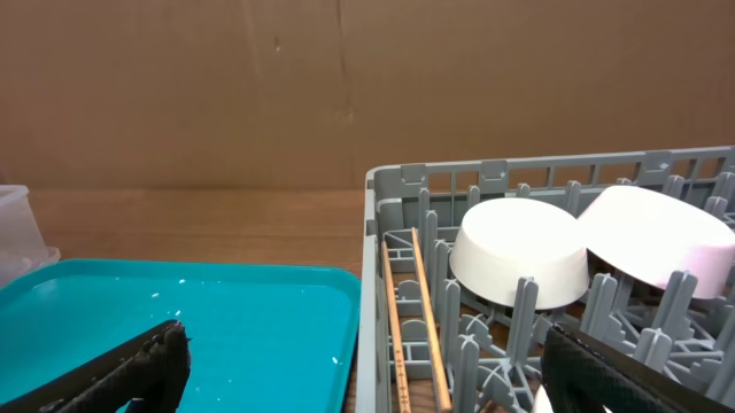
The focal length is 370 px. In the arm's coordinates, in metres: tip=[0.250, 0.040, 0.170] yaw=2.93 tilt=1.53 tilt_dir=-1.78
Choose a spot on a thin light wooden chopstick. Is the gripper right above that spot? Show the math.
Thin light wooden chopstick: pixel (438, 365)
Spot straight below the gripper: below the picture
Error right in the picture: about 0.042 m
Error up in the picture: about 0.114 m
Picture right, in the arm's axes = (cos(yaw), sin(yaw)) = (cos(2.93), sin(2.93)) = (-0.978, 0.210)
Picture up, in the arm's axes = (-sin(yaw), cos(yaw)) = (-0.210, -0.978)
Move = error right * picture right + error up * picture up = 0.042 * (-0.978, 0.210) + 0.114 * (-0.210, -0.978) = (-0.065, -0.103) m
Goal = tip + move = (0.250, 0.040) + (-0.065, -0.103) = (0.185, -0.063) m
Length of the move = sqrt((-0.065)^2 + (-0.103)^2) = 0.122 m
Lined up (within 0.02 m)? 0.122 >= 0.02, so no
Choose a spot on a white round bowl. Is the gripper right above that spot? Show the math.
White round bowl: pixel (519, 236)
Spot straight below the gripper: below the picture
Error right in the picture: about 0.118 m
Error up in the picture: about 0.186 m
Picture right, in the arm's axes = (cos(yaw), sin(yaw)) = (cos(2.93), sin(2.93)) = (-0.978, 0.210)
Picture up, in the arm's axes = (-sin(yaw), cos(yaw)) = (-0.210, -0.978)
Move = error right * picture right + error up * picture up = 0.118 * (-0.978, 0.210) + 0.186 * (-0.210, -0.978) = (-0.154, -0.157) m
Goal = tip + move = (0.250, 0.040) + (-0.154, -0.157) = (0.096, -0.117) m
Length of the move = sqrt((-0.154)^2 + (-0.157)^2) = 0.220 m
Lined up (within 0.02 m)? 0.220 >= 0.02, so no
